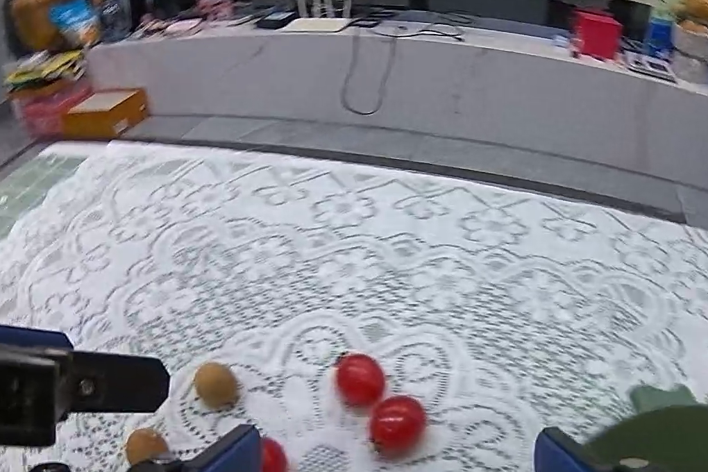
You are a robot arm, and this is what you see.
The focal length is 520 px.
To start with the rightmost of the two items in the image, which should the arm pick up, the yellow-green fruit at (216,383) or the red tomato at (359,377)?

The red tomato

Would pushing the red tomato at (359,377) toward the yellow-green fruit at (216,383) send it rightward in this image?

No

